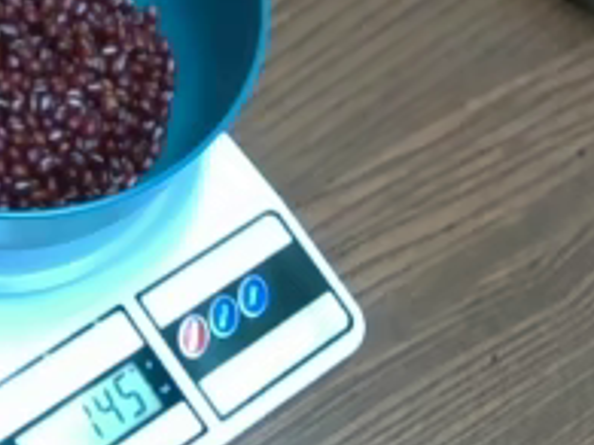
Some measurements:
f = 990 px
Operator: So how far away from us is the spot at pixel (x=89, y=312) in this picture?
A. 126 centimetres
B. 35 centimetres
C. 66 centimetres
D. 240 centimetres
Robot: B
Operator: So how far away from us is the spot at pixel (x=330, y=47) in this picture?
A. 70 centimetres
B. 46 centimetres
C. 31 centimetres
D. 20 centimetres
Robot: B
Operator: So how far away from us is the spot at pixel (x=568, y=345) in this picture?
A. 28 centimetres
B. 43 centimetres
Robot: B
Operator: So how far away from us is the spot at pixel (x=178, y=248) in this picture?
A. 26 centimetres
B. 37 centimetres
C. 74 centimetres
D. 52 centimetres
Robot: B
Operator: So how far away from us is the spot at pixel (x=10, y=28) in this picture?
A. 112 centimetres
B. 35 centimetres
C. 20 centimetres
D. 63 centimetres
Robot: B
